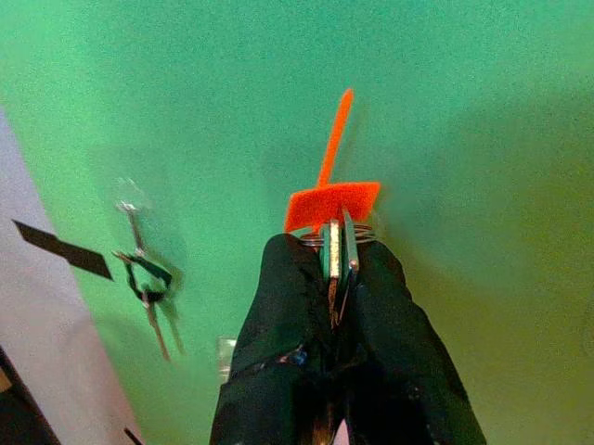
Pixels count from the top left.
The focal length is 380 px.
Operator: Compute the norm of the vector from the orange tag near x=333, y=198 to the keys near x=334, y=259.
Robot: 1.8 centimetres.
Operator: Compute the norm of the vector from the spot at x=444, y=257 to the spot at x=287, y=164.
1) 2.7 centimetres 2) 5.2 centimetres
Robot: 2
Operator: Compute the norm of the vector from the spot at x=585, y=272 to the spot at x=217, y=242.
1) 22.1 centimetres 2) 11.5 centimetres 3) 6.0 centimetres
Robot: 2
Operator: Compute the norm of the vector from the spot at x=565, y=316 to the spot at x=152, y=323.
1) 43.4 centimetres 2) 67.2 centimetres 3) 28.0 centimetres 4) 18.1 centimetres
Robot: 4
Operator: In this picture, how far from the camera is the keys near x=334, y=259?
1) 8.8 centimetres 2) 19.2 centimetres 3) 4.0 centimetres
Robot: 1
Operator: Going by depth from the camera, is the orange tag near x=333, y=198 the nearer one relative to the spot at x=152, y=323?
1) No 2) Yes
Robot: 2
